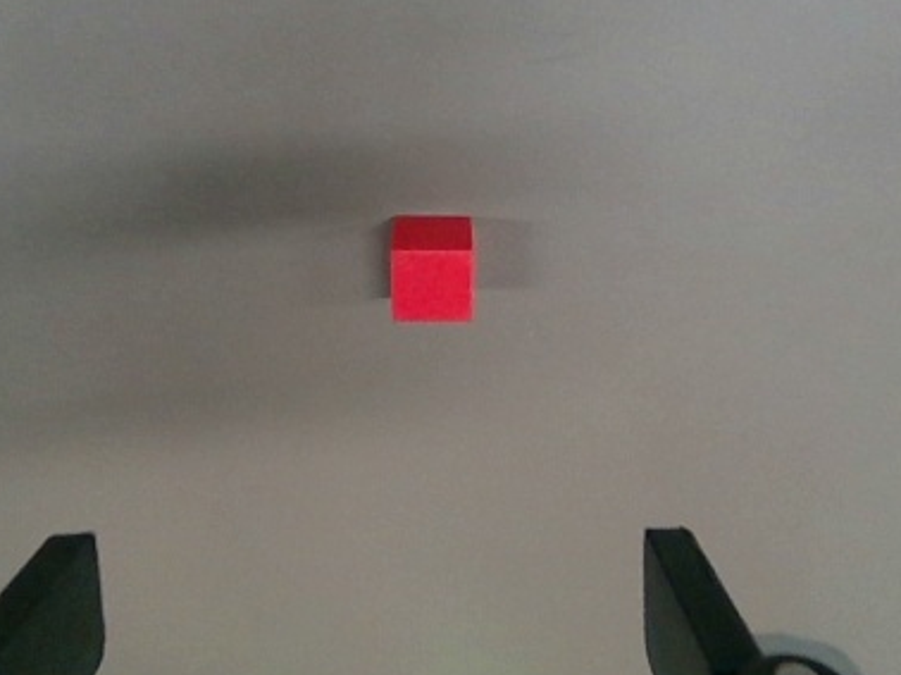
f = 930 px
What distance is the red cube seen at (432, 246) from the robot's fingertips?
About 23.3 centimetres
